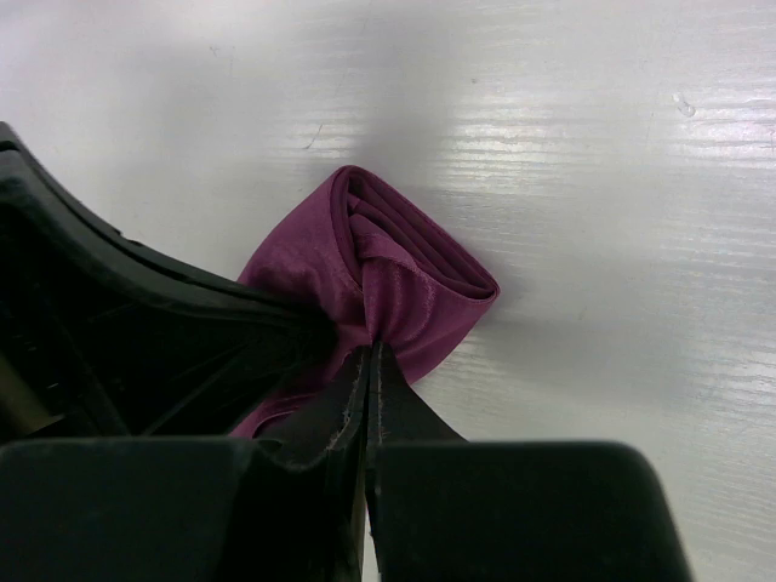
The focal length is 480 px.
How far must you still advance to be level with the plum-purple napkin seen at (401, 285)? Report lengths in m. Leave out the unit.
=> 0.015
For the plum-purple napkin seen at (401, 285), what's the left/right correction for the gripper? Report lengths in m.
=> right by 0.009
